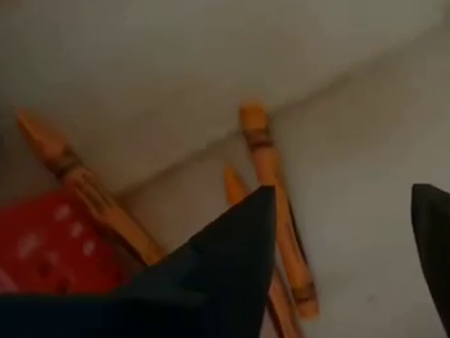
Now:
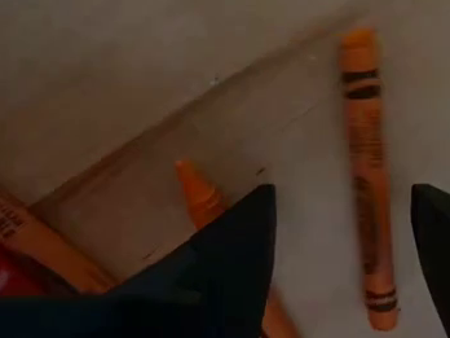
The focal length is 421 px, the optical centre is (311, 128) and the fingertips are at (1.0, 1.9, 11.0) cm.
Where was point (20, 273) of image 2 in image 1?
[103, 241]
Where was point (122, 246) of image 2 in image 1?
[173, 229]
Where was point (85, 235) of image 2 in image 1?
[149, 218]
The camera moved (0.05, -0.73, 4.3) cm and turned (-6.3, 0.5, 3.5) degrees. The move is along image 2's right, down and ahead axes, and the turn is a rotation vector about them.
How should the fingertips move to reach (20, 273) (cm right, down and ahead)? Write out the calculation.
Same point in image 1: (103, 241)
Lens distortion: small
With the camera's turn undone = (103, 241) rotated by (6.3, -0.5, -3.5) degrees = (109, 205)
Parallax in x = 109 - 20 = 89 px
Pixels from centre = 109 - 311 = -202 px
Depth = (focal length * move right - pixels from centre * move ahead) / parallax = (421 * 0.05 - (-202) * 4.3) / 89 = (21.05 - (-868.6)) / 89 = 889.65 / 89 = 10.0 cm
Right of the camera = (x - centre x) * depth / focal length = (20 - 311) * 10.0 / 421 = -6.9 cm
Down from the camera = (y - centre y) * depth / focal length = (273 - 128) * 10.0 / 421 = 3.4 cm
From the fingertips = (right, down, depth) - fingertips = (-6.9, 3.4, 10.0) - (1.0, 1.9, 11.0) = (-7.9, 1.5, -1.0) cm
Between the fingers? no
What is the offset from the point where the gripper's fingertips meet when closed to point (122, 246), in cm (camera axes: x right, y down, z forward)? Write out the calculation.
Same point in image 1: (173, 229)
Lens distortion: small
With the camera's turn undone = (173, 229) rotated by (6.3, -0.5, -3.5) degrees = (177, 189)
Parallax in y = 189 - 246 = -57 px
Pixels from centre = 189 - 128 = 61 px
Depth = (focal length * move down - pixels from centre * move ahead) / parallax = (421 * (-0.73) - 61 * 4.3) / (-57) = (-307.33 - 262.3) / (-57) = -569.63 / (-57) = 10.0 cm
Right of the camera = (x - centre x) * depth / focal length = (122 - 311) * 10.0 / 421 = -4.5 cm
Down from the camera = (y - centre y) * depth / focal length = (246 - 128) * 10.0 / 421 = 2.8 cm
From the fingertips = (right, down, depth) - fingertips = (-4.5, 2.8, 10.0) - (1.0, 1.9, 11.0) = (-5.5, 0.9, -1.0) cm
Between the fingers? no
